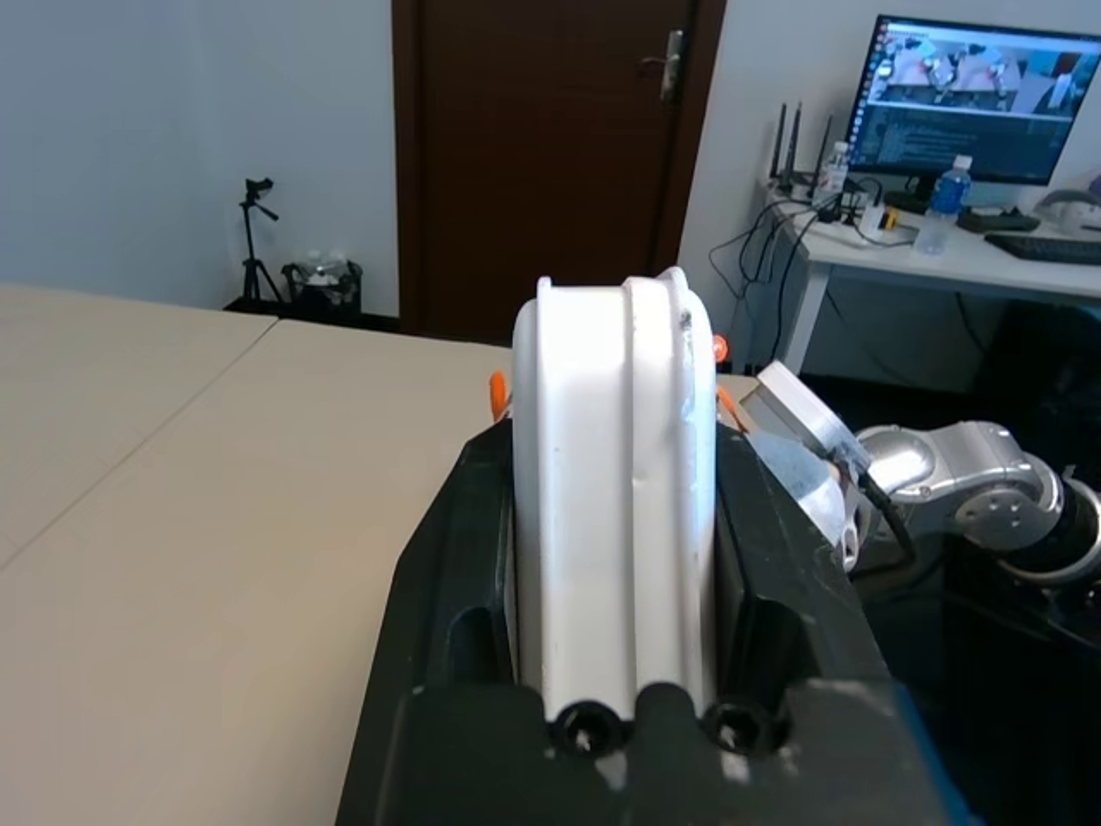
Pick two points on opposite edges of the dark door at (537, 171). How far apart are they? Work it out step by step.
Physical size ≈ 96.9 cm
Edges: (398, 171), (692, 171)
Size in the image = 692 - 398 = 294 px
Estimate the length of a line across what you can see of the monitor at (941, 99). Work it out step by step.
Physical size ≈ 58.9 cm
Edges: (858, 92), (1075, 112)
Size in the image = sqrt((1075 - 858)^2 + (112 - 92)^2) = 218 px
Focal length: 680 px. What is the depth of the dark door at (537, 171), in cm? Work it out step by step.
Depth = focal length * physical size / size in the image = 680 * 96.9 / 294 = 224.1 cm
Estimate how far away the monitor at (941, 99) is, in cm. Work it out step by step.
Depth = focal length * physical size / size in the image = 680 * 58.9 / 218 = 183.7 cm
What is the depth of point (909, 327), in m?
2.375
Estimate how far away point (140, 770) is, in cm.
34.6
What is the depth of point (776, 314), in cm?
233.6
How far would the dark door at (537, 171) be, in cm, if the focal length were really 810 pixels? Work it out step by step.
Depth = focal length * physical size / size in the image = 810 * 96.9 / 294 = 267.0 cm
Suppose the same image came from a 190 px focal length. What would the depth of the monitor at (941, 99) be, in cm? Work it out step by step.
Depth = focal length * physical size / size in the image = 190 * 58.9 / 218 = 51.3 cm
